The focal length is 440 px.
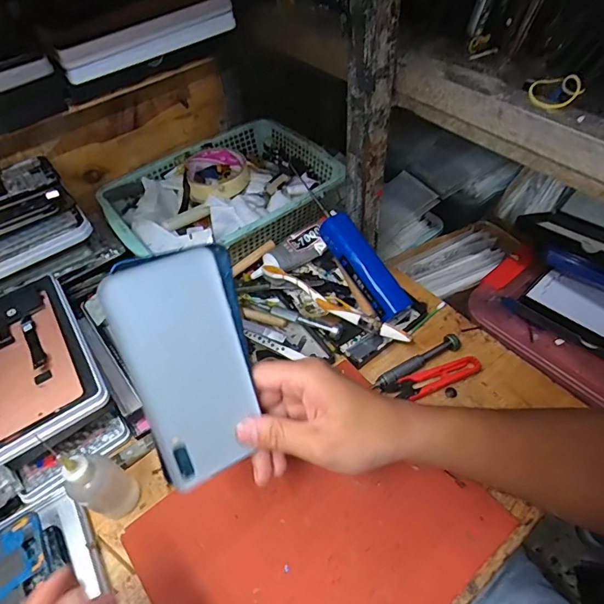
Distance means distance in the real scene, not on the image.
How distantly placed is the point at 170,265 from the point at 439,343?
302mm

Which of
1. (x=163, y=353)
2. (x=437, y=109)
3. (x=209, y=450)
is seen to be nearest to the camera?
(x=163, y=353)

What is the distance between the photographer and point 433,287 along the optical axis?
2.018ft

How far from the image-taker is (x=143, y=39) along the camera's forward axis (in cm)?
42.5

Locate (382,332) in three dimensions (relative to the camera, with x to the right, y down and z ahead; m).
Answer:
(0.082, 0.031, 0.449)

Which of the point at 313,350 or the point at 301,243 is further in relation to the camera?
the point at 301,243

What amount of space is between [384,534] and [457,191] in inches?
22.15

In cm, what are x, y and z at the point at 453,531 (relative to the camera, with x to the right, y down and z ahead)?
(12.0, 18.2, 34.9)

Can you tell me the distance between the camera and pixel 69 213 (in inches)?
18.33

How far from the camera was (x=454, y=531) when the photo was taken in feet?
1.15

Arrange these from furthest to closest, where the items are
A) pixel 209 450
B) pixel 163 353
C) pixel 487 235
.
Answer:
1. pixel 487 235
2. pixel 209 450
3. pixel 163 353

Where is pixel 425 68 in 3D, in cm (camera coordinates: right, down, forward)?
(9.9, -18.7, 35.2)

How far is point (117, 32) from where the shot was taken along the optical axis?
417mm

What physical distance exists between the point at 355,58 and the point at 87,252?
0.34m

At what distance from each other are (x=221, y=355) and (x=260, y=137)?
424 mm

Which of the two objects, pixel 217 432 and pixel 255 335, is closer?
pixel 217 432

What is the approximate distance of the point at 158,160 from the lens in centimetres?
57.0

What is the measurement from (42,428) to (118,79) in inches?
12.97

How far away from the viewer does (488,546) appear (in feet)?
1.12

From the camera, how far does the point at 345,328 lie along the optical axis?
47.0 centimetres

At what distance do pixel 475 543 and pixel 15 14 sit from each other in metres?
0.61

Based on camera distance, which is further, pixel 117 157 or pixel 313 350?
pixel 117 157

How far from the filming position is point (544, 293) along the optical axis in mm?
490
